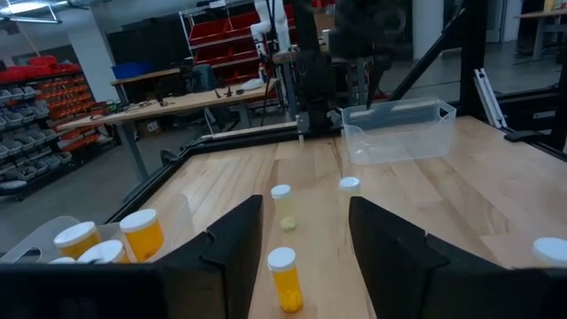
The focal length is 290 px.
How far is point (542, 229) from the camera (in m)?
0.322
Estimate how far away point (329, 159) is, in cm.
60.4
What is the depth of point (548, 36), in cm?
428.3
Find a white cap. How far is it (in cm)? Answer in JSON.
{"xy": [282, 255], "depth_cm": 26.8}
